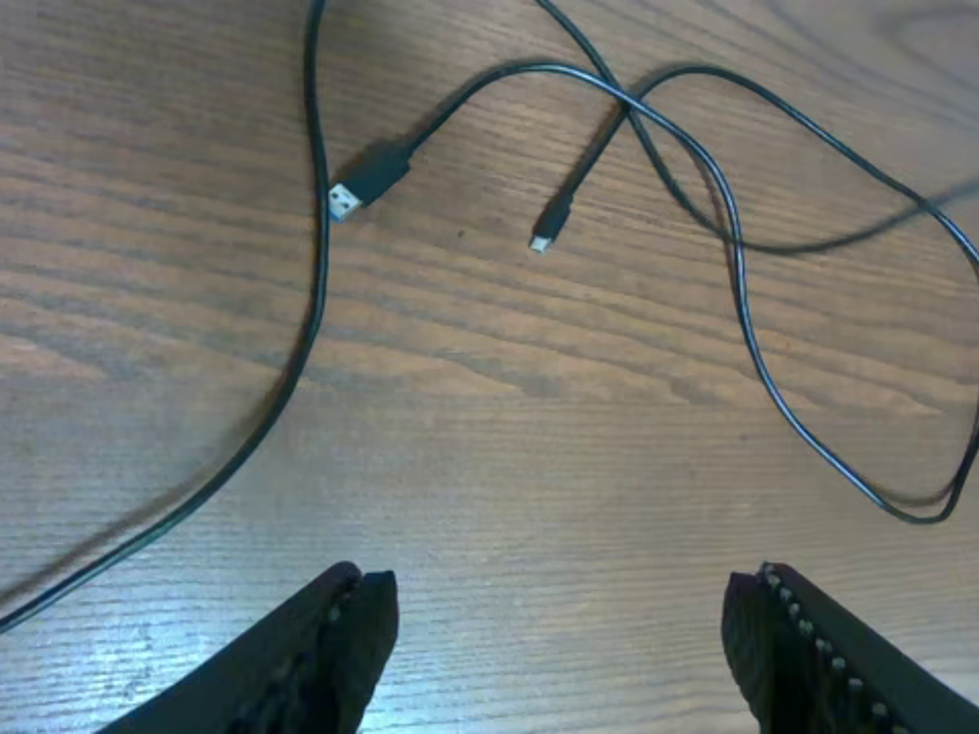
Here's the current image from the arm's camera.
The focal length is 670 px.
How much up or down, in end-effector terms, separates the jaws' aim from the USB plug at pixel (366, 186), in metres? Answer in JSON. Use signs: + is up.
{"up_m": 0.019}
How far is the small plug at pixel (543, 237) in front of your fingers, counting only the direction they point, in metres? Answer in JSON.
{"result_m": 0.233}
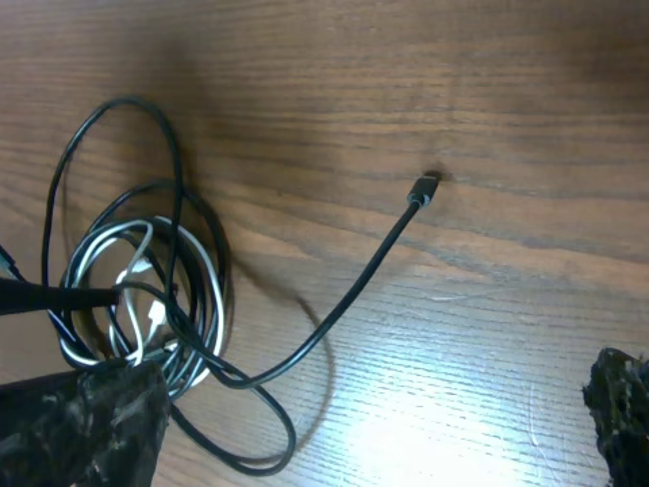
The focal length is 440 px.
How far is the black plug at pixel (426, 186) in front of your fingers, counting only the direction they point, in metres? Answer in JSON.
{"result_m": 0.158}
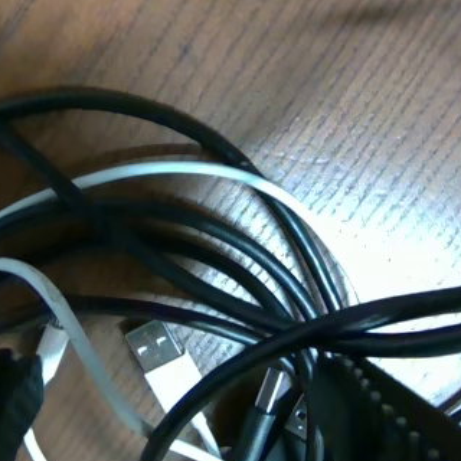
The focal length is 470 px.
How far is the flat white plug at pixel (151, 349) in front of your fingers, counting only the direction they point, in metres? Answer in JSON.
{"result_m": 0.032}
